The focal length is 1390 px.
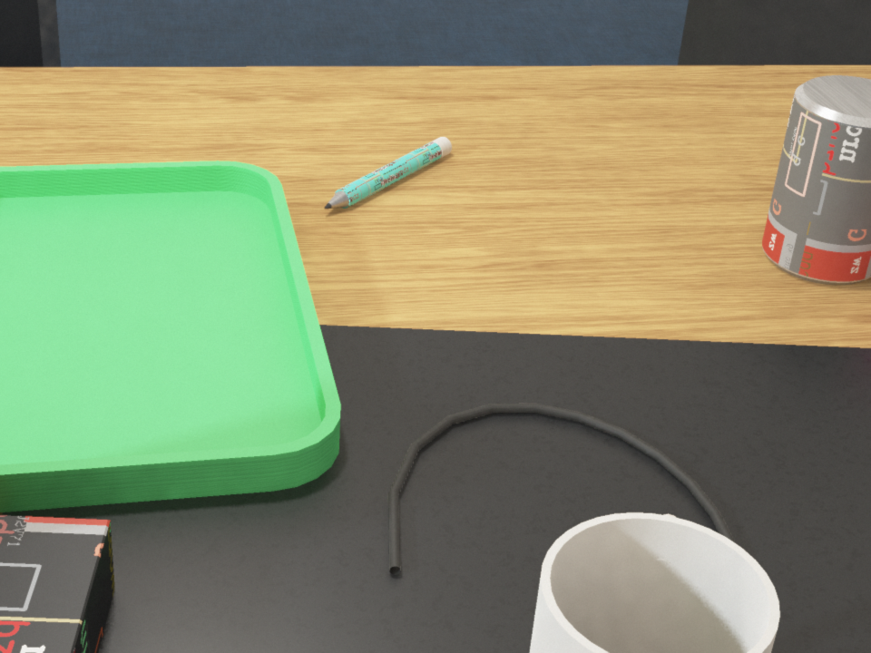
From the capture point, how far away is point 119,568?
59.3cm

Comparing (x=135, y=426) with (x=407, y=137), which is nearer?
(x=135, y=426)

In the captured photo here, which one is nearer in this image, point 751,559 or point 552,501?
point 751,559

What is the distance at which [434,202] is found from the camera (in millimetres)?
911

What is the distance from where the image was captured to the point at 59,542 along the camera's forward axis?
0.548m

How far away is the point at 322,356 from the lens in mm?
705

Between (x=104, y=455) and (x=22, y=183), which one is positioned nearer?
(x=104, y=455)

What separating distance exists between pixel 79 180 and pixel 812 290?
0.457 metres

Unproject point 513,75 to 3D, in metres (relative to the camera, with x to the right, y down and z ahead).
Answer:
(0.062, -0.200, 1.111)

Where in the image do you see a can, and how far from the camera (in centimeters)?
(824, 185), 81.9 centimeters

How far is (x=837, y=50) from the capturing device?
8.828ft

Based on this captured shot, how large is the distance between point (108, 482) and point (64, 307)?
0.171 metres

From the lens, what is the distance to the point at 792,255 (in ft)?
2.789

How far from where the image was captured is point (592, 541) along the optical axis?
0.477 metres

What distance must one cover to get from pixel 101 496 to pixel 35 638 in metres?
0.128

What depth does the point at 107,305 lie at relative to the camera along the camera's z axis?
767mm

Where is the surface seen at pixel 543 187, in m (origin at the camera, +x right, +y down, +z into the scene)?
(0.073, -0.094, 0.942)

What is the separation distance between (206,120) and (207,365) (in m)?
0.325
